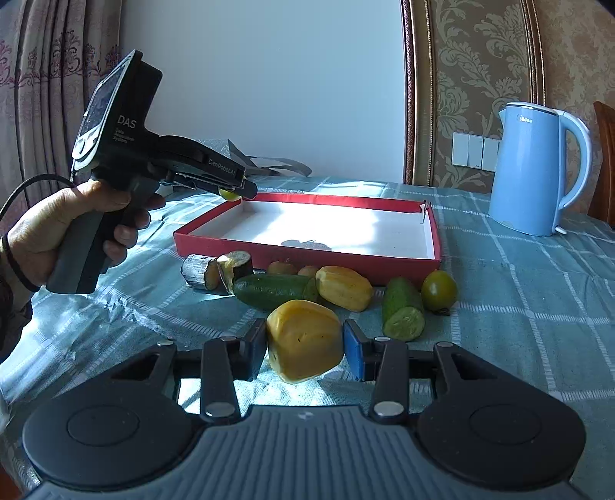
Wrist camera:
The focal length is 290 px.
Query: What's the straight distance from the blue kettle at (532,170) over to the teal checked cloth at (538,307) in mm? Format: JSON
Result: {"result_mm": 282}
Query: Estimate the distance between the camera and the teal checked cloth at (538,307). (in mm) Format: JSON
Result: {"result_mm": 227}
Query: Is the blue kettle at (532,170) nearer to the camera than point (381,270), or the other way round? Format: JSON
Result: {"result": "point (381,270)"}
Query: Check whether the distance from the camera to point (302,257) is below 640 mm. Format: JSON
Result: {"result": true}
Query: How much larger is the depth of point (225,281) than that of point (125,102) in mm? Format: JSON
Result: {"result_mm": 138}
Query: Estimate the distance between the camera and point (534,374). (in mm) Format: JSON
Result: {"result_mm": 157}
